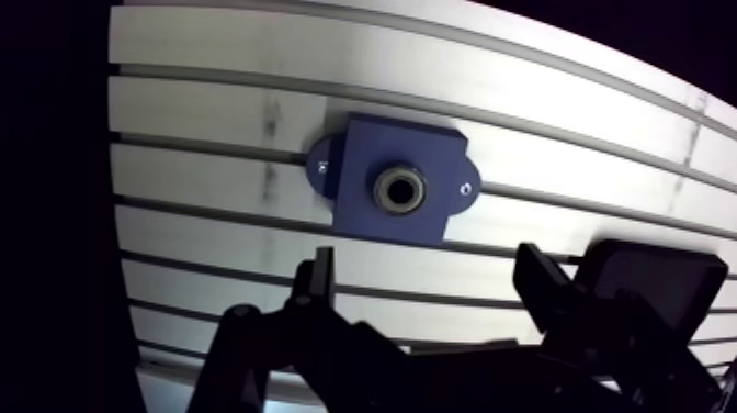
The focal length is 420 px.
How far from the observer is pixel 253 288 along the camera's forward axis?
325 millimetres

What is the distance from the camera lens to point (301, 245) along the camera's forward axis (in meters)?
0.308

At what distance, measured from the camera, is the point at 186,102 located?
0.261 metres

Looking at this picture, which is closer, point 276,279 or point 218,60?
point 218,60

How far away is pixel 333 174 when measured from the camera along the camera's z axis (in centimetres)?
27.4

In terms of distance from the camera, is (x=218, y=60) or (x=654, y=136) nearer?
(x=218, y=60)

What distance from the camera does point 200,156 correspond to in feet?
0.912

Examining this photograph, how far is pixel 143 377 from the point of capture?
0.356m

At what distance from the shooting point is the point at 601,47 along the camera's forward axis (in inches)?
9.68

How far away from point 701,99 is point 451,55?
0.234 metres

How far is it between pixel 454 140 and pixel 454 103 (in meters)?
0.030

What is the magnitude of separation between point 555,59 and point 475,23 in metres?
0.067

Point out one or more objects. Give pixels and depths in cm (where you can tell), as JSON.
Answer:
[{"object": "metal bearing ring", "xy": [398, 189]}, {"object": "blue housing", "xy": [362, 154], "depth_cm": 25.5}]

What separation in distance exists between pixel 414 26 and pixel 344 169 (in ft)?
0.337

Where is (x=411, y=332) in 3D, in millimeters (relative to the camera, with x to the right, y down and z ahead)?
(50, 103, 347)

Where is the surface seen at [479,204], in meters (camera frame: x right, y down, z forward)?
(0.092, -0.004, 0.297)

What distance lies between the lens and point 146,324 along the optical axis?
1.124ft

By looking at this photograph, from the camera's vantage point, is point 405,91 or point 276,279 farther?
point 276,279
